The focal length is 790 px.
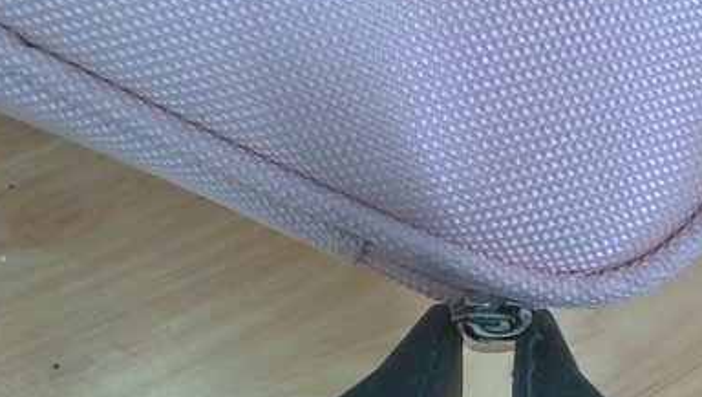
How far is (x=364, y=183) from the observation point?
11.6 cm

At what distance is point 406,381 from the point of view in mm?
104

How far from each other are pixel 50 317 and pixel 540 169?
0.486 ft

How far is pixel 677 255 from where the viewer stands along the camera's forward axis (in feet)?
0.377

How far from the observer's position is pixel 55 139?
0.215 metres

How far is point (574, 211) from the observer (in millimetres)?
113

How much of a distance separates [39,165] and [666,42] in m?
0.161

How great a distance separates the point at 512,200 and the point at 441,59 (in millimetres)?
23

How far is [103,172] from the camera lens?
0.704 ft

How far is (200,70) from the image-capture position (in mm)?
116

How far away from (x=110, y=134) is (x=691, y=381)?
0.173 metres

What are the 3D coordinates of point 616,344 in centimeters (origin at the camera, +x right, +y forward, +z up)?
(7.6, 21.4, -4.2)

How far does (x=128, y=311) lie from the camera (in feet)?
0.703

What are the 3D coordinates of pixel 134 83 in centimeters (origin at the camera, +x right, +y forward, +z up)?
(-2.9, 11.7, 1.6)

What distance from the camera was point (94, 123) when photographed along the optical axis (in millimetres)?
119

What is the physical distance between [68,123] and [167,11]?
22mm

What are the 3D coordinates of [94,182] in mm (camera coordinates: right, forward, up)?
(-63, 215, 4)

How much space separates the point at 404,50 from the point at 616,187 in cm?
3.7
